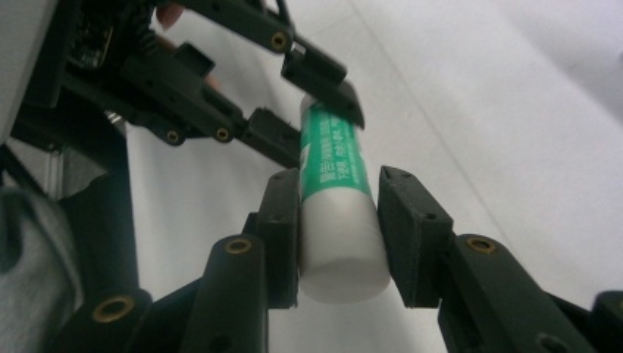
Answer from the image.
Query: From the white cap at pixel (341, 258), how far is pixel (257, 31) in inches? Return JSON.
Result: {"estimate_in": 3.2}
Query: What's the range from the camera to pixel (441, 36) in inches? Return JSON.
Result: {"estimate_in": 7.9}
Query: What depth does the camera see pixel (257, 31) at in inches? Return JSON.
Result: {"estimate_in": 4.4}
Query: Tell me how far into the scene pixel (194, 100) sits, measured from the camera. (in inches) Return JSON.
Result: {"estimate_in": 5.1}
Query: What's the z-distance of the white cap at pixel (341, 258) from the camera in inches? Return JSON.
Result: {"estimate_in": 3.0}
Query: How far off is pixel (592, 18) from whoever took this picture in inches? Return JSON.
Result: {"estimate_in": 7.0}
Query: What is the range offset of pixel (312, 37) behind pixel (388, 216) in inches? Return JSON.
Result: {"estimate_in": 5.7}
